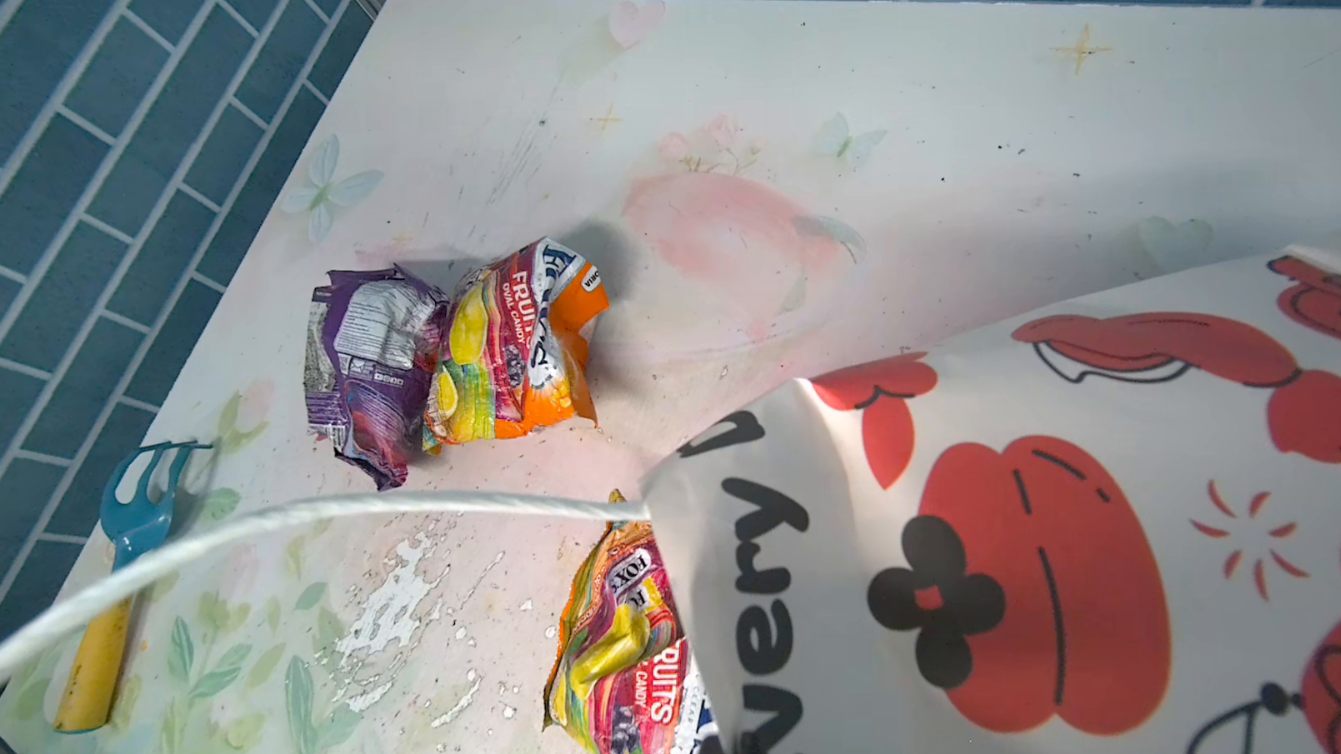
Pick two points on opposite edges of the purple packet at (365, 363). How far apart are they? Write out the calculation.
Actual size ≈ 12.4 cm
Edge pixels: (342, 458), (389, 268)
Size in the image = sqrt((389 - 342)^2 + (458 - 268)^2) = 196 px
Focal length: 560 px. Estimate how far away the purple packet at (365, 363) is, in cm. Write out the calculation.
Distance = focal length * actual size / size in the image = 560 * 12.4 / 196 = 35.4 cm
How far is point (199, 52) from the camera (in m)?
0.510
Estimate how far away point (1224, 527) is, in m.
0.109
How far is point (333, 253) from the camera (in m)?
0.494
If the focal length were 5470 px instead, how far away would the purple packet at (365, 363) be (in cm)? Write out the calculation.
Distance = focal length * actual size / size in the image = 5470 * 12.4 / 196 = 346.1 cm
